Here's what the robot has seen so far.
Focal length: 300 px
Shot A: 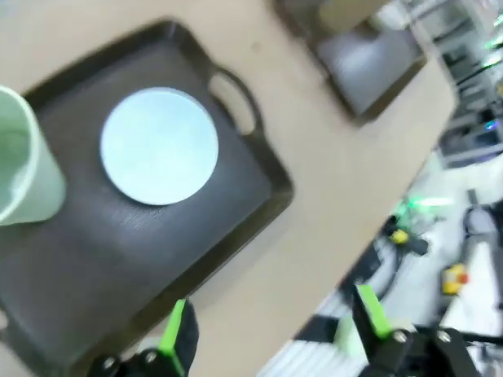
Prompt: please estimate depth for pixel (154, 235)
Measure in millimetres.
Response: 311mm

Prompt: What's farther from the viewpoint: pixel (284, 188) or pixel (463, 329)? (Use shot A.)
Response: pixel (463, 329)

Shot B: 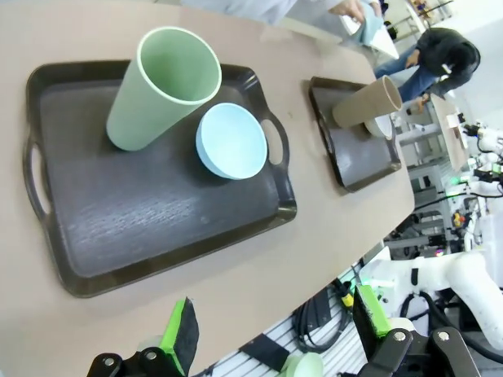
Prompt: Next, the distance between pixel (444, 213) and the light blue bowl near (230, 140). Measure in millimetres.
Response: 2256mm

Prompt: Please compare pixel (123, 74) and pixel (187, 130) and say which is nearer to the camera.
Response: pixel (123, 74)

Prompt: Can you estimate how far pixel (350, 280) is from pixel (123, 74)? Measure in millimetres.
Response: 829mm

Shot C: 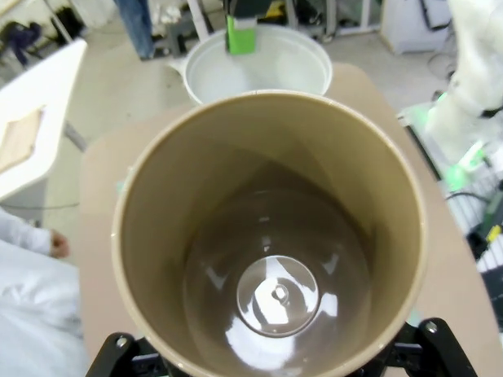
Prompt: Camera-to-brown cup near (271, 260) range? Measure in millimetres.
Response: 154mm

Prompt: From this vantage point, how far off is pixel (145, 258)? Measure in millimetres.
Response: 100mm

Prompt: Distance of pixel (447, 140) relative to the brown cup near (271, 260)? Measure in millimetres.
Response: 569mm

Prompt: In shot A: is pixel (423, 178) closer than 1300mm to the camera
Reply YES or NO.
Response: YES

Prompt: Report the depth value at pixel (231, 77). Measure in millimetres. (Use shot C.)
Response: 249mm

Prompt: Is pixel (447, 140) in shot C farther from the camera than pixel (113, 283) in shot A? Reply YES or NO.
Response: YES

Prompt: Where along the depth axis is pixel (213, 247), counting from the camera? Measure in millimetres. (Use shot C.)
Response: 146mm

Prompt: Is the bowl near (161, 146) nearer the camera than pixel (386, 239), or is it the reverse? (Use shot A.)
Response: the bowl near (161, 146)

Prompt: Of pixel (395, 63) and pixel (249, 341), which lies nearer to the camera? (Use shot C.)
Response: pixel (249, 341)

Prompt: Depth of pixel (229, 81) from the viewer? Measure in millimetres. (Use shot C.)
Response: 250mm

